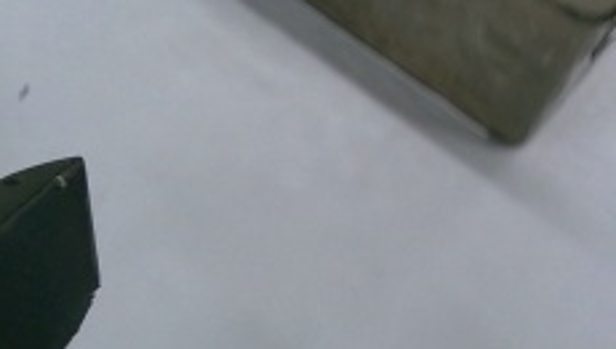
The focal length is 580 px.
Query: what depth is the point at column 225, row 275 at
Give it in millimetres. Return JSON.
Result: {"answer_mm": 209}
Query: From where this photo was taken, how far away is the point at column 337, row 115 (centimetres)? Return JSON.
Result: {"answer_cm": 24.6}
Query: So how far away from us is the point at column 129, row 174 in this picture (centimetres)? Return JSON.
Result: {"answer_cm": 22.8}
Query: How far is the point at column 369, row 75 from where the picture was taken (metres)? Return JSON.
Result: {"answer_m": 0.257}
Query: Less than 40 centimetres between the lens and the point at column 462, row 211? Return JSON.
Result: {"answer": true}
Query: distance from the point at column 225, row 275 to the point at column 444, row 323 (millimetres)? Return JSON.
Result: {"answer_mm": 78}
